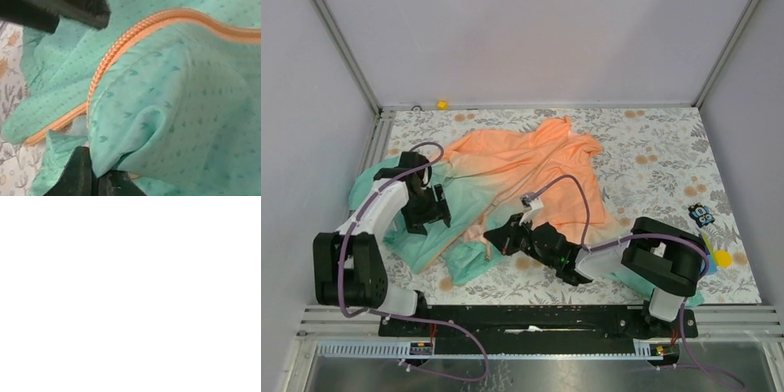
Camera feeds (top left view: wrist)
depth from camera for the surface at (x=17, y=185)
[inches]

Roughly 14.3 in from the viewpoint.

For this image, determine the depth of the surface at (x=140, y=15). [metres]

That's 0.307 m.

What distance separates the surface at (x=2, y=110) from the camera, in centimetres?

The camera is 42.9 cm from the surface at (x=2, y=110).

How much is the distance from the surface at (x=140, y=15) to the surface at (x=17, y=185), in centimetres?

I'd say 18.1 cm.

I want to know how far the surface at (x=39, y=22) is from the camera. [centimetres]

Maybe 30.3 cm.

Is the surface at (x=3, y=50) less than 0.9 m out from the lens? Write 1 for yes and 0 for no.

1

